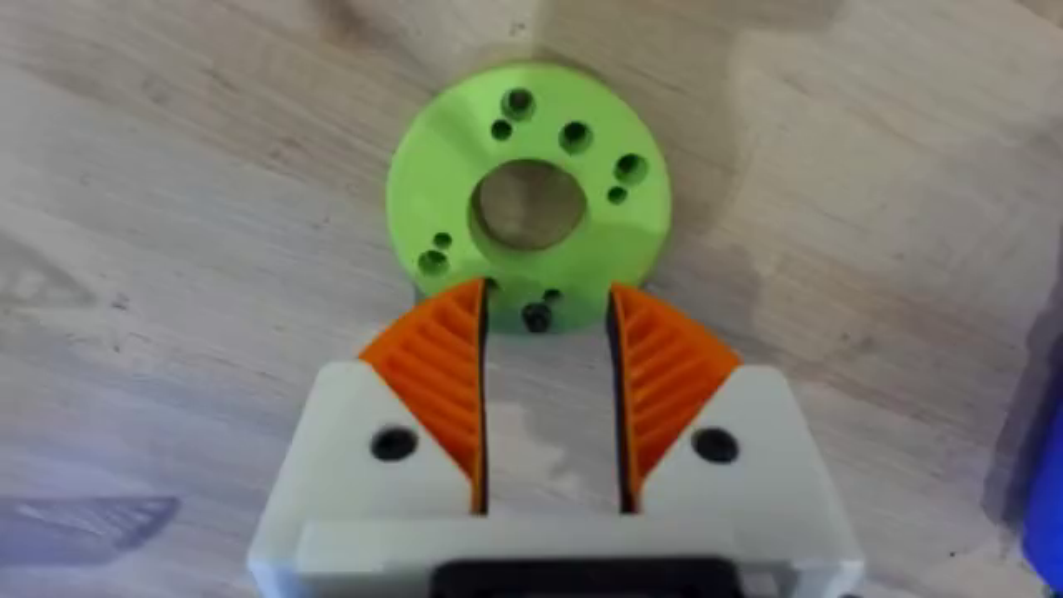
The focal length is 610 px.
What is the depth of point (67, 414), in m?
0.24
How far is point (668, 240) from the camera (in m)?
0.21
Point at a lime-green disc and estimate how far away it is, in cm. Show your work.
Location: (529, 110)
Endpoints: (407, 133), (654, 260)
Span in pixels = √((654 − 407)² + (260 − 133)²) = 278 px
Actual span ≈ 8.5 cm
Depth = focal length × actual span ÷ span in pixels = 610 × 8.5 ÷ 278 = 18.7 cm
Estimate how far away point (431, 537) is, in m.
0.11
